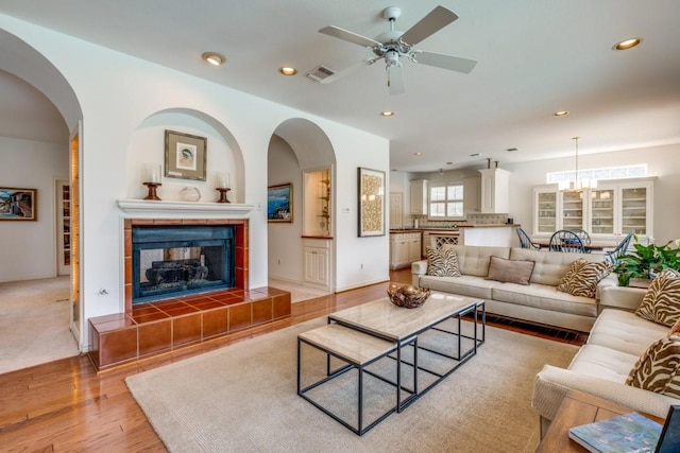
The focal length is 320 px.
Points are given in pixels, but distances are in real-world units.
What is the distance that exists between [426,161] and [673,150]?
467cm

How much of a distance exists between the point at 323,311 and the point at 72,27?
3609 millimetres

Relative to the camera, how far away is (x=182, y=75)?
332cm

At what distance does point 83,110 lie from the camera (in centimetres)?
275

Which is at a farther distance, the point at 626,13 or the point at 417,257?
the point at 417,257

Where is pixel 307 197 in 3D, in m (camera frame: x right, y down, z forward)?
(-0.56, -0.50, 5.62)

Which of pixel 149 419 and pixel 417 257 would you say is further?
pixel 417 257

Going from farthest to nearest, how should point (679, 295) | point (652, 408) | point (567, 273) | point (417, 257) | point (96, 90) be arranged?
point (417, 257) → point (567, 273) → point (96, 90) → point (679, 295) → point (652, 408)

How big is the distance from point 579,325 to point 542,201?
212 inches

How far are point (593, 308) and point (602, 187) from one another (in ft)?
16.8

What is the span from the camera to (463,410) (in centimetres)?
200

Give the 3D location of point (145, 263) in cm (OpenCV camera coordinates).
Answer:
(-207, 39, 344)

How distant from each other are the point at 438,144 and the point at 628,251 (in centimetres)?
408

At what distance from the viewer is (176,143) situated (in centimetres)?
346

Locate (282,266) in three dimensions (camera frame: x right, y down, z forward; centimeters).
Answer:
(-108, 75, 603)

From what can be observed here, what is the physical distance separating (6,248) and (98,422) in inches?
244

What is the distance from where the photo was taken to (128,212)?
2984 millimetres

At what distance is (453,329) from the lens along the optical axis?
342 cm

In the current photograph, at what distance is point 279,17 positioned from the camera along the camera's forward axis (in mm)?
2387

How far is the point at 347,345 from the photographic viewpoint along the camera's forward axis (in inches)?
78.7

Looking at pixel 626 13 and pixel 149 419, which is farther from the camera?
pixel 626 13

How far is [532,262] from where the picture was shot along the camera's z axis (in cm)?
385

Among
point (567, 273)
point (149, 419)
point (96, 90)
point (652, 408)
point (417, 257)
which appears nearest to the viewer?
point (652, 408)
